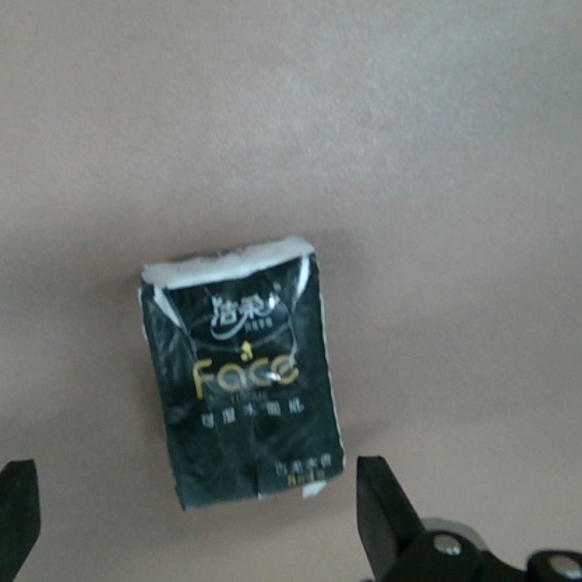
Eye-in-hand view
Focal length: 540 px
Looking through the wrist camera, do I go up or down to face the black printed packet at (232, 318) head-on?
Up
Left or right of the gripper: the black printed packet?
Right
